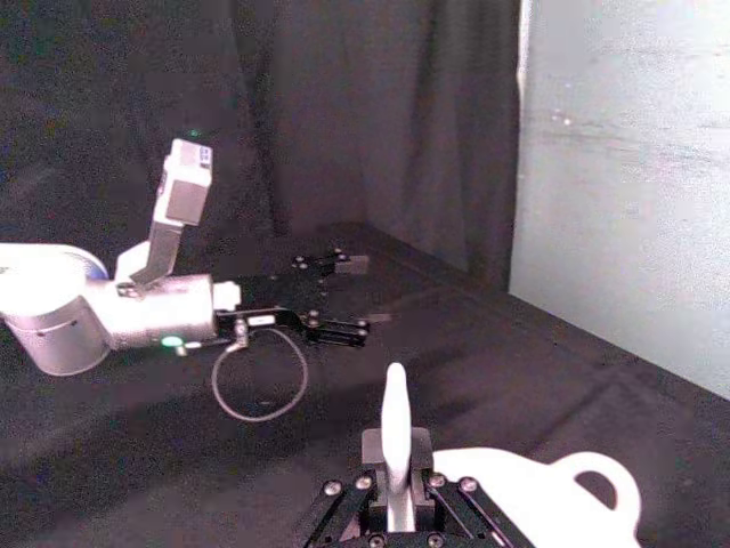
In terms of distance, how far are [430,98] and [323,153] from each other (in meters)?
0.224

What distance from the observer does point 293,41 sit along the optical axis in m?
0.728

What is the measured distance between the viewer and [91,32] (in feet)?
2.011

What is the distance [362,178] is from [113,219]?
449mm

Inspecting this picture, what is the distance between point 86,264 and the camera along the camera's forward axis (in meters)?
0.363

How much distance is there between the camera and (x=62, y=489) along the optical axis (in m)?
0.368

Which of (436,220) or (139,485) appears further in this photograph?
(436,220)

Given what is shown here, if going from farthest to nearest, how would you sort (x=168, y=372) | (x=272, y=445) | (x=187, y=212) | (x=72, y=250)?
1. (x=168, y=372)
2. (x=272, y=445)
3. (x=72, y=250)
4. (x=187, y=212)

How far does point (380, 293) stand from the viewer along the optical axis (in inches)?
25.25

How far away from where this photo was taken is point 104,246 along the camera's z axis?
737 millimetres

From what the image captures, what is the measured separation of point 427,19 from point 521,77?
20.3cm

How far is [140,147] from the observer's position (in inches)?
27.40

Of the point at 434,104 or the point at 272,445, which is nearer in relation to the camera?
the point at 272,445

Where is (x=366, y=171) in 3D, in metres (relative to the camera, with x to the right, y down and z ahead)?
(0.005, -0.203, 0.888)

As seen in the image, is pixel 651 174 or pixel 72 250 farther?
pixel 651 174

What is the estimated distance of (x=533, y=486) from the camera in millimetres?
285

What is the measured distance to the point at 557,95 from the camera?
791mm

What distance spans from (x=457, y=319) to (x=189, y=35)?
0.565 meters

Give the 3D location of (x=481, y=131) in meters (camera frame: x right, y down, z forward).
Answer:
(0.225, -0.274, 0.858)

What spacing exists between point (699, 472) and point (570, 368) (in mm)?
138

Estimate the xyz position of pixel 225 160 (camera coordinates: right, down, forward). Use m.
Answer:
(-0.234, -0.193, 0.756)

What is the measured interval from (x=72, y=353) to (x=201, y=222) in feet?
1.532

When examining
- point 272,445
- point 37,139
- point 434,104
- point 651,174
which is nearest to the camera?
point 272,445
